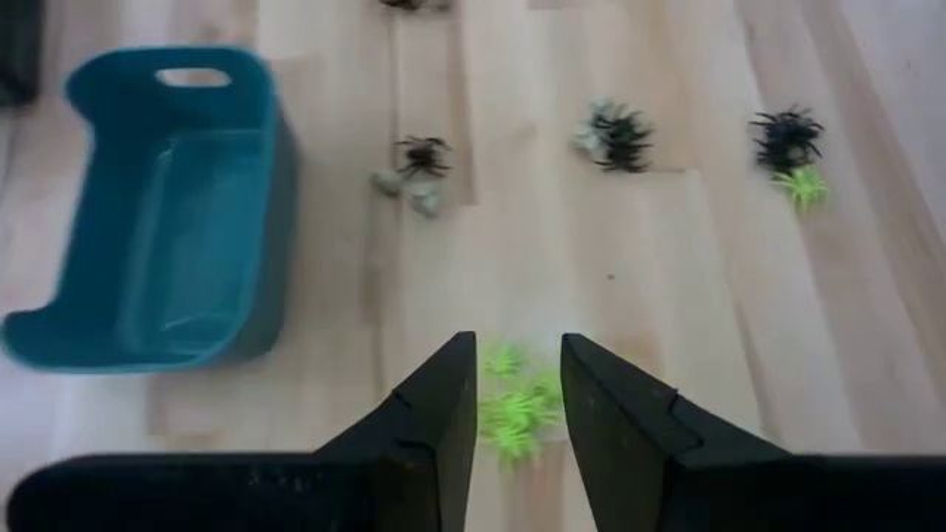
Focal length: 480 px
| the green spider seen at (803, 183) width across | 23mm |
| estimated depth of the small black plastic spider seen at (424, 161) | 274mm |
